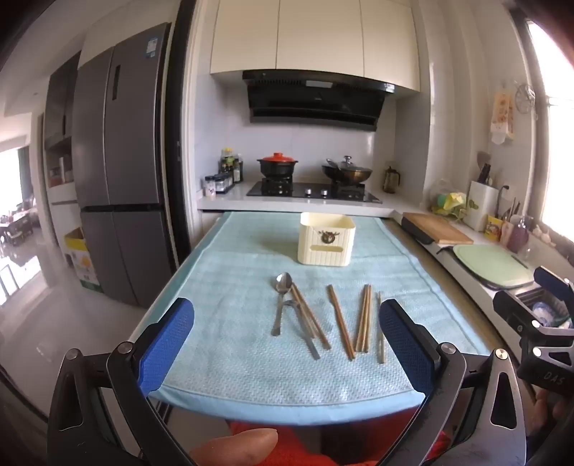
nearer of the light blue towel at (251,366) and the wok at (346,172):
the light blue towel
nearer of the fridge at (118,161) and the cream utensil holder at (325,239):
the cream utensil holder
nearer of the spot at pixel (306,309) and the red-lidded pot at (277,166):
the spot at pixel (306,309)
